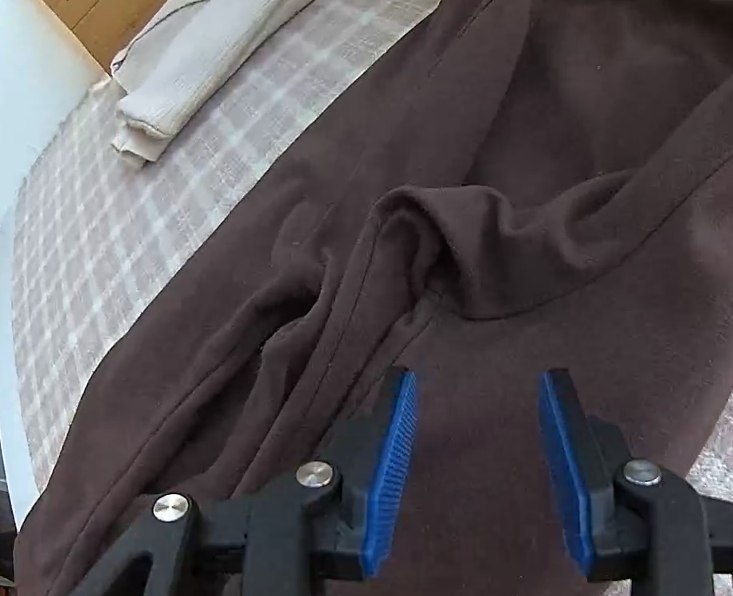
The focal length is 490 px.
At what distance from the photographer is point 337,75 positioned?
0.28 meters

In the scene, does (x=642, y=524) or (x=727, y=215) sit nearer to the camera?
(x=642, y=524)

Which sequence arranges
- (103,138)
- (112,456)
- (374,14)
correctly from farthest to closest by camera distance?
(103,138), (374,14), (112,456)

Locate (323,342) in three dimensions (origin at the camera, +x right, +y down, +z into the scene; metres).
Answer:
(-0.015, 0.015, 0.168)

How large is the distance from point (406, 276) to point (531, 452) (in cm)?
7.1

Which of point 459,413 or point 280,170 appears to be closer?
point 459,413

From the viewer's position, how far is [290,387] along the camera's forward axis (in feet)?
0.58

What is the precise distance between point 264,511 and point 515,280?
4.16 inches

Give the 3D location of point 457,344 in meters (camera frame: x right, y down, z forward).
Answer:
(0.029, 0.015, 0.156)

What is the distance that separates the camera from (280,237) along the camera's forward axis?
21.0 cm

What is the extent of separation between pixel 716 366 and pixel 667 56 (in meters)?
0.13

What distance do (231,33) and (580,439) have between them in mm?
355

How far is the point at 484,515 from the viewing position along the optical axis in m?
0.14

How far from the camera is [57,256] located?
39.9cm

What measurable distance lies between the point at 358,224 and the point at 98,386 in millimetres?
175

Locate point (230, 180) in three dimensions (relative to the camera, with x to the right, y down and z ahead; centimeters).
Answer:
(-8.6, -7.0, 28.9)

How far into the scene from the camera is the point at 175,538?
6.8cm

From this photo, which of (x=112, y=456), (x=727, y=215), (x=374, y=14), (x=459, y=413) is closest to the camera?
(x=727, y=215)

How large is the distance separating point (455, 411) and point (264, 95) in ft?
0.84

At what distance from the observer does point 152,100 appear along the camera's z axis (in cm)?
32.3

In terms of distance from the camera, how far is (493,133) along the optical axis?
0.19m

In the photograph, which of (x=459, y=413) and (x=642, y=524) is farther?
(x=459, y=413)

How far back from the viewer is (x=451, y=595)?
0.13 metres
